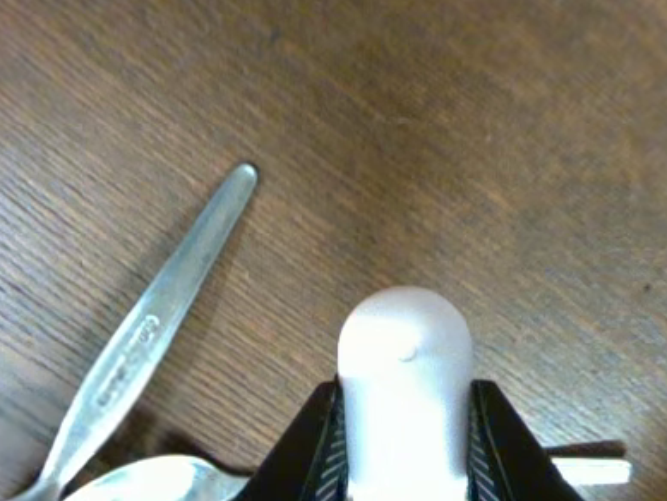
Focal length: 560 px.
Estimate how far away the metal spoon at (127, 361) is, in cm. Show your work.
Actual span: about 1.2 cm
Endpoints: (107, 345), (149, 378)
Span in the image = sqrt((149 - 107)^2 + (378 - 345)^2) = 53 px
Depth = focal length * actual span / span in the image = 560 * 1.2 / 53 = 12.7 cm
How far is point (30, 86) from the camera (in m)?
0.120
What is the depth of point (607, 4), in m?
0.114
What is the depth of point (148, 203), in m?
0.125
